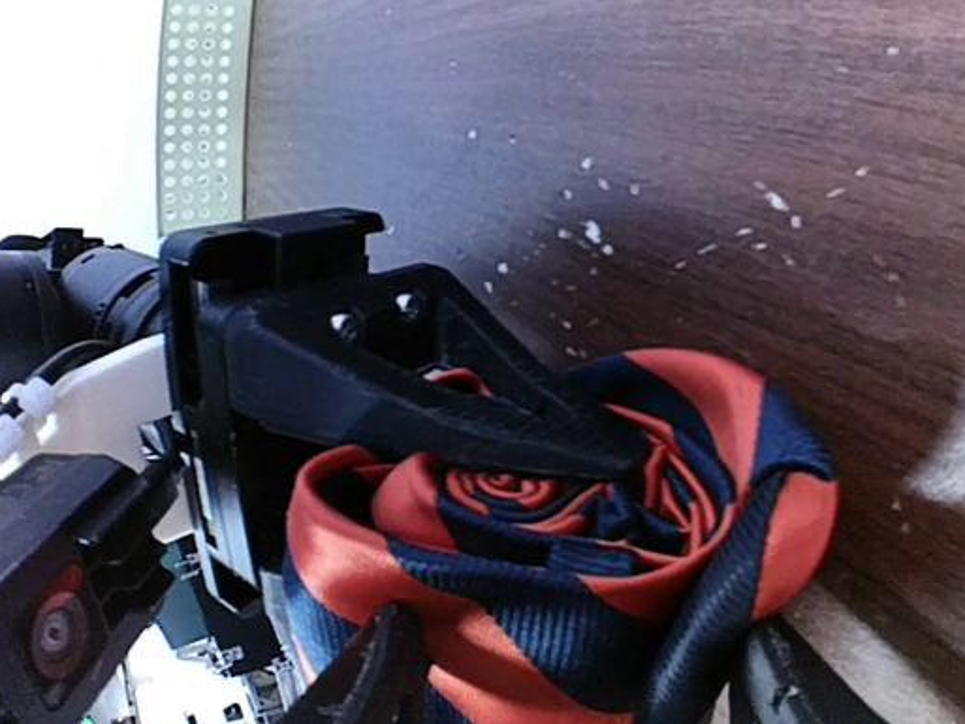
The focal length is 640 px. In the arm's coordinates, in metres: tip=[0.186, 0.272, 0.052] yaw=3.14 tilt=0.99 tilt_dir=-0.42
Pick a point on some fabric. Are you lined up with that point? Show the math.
Fabric: pixel (587, 608)
Where the gripper would land if lowered vertically: (572, 634)
Error right in the picture ≈ 0.011 m
Error up in the picture ≈ 0.013 m
Picture right, in the arm's axes = (cos(yaw), sin(yaw)) = (cos(3.14), sin(3.14)) = (-1.000, 0.002)
Picture up, in the arm's axes = (-sin(yaw), cos(yaw)) = (-0.002, -1.000)
Move = error right × picture right + error up × picture up = 0.011 × (-1.000, 0.002) + 0.013 × (-0.002, -1.000) = (-0.011, -0.013) m
New position = tip + move = (0.186, 0.272) + (-0.011, -0.013) = (0.175, 0.259) m
Distance to move = √((-0.011)² + (-0.013)²) = 0.017 m
Lined up (within 0.02 m)? 0.017 < 0.02, so yes
